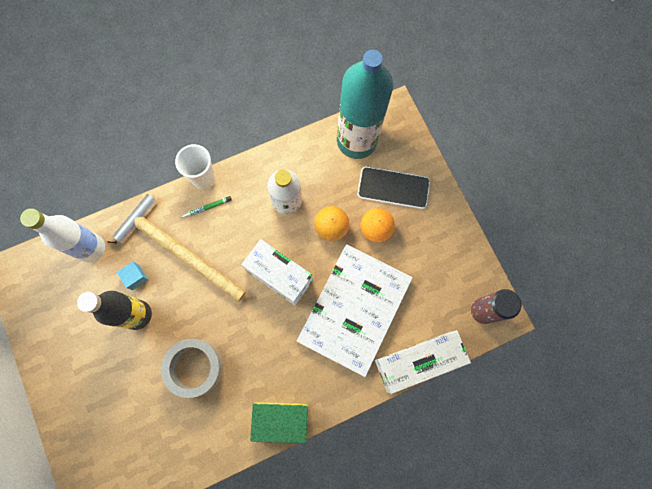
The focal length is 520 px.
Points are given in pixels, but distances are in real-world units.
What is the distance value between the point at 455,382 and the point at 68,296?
1261mm

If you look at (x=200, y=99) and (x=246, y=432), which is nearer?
(x=246, y=432)

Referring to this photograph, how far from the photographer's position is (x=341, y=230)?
102.4 centimetres

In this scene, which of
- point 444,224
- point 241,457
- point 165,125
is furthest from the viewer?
point 165,125

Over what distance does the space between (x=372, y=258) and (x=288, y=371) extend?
0.28 m

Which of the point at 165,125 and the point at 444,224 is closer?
the point at 444,224

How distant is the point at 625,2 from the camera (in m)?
2.12

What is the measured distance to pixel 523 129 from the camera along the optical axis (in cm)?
198.8

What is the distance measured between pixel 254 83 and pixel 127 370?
1.32m

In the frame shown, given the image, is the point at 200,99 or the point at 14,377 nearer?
the point at 14,377

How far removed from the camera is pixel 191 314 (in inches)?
40.77

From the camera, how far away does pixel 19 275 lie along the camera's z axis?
104.5 cm

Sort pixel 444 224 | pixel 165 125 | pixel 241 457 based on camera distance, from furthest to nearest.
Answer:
1. pixel 165 125
2. pixel 444 224
3. pixel 241 457

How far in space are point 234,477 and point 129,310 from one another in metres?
1.02

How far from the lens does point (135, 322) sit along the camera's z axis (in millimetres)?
962

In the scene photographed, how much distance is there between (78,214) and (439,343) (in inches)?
57.20

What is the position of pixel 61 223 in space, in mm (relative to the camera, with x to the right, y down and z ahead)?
(-455, -36, 900)

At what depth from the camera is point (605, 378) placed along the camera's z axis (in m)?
1.79

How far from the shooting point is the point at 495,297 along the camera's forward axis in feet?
3.02

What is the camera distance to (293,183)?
977 millimetres

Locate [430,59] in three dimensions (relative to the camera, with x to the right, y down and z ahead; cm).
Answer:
(40.9, -72.2, 204.4)

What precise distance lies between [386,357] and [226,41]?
1.55 m

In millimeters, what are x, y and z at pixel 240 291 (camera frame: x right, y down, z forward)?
(-167, 92, 1025)
